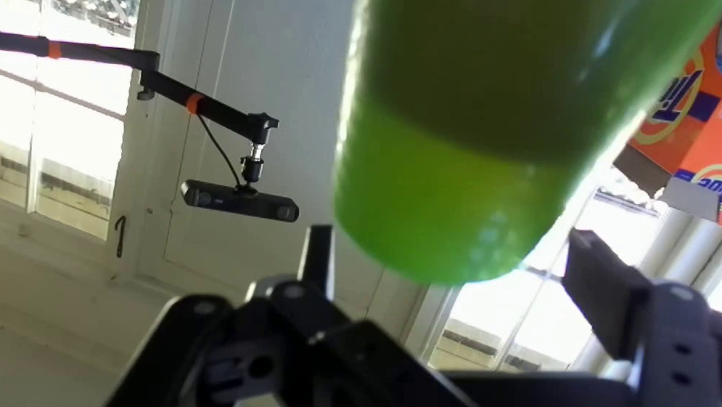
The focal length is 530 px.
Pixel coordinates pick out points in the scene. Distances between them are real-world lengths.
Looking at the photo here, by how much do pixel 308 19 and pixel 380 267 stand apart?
2.320ft

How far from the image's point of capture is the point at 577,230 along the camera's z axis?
15.9cm

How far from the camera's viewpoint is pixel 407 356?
0.094 metres

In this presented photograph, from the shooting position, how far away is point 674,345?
95 mm

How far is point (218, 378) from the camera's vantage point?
0.108 metres

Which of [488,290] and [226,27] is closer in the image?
[226,27]

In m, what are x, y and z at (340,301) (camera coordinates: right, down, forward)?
(-0.062, 0.299, 1.624)

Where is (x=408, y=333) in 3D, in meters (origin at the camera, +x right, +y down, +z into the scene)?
(0.138, 0.383, 1.577)

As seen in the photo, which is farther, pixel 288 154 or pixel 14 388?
pixel 14 388

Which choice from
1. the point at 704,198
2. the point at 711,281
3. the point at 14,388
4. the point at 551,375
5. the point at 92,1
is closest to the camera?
the point at 551,375

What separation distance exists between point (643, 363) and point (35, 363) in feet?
6.605

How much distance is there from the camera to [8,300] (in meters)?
1.770

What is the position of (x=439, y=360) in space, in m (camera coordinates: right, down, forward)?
(0.260, 0.520, 1.788)

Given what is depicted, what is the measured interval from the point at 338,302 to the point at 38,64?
114.0 cm

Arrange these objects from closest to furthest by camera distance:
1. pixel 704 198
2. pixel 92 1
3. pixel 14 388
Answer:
1. pixel 704 198
2. pixel 92 1
3. pixel 14 388

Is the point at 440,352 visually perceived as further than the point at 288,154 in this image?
Yes

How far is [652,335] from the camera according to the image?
0.098 metres

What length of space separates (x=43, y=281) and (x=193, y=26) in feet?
3.203

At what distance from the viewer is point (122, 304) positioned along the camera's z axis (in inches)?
66.04

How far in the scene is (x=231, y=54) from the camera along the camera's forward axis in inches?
55.38

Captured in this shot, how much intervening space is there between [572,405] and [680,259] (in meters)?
1.477

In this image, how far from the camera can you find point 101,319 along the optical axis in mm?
1717

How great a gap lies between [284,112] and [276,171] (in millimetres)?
175
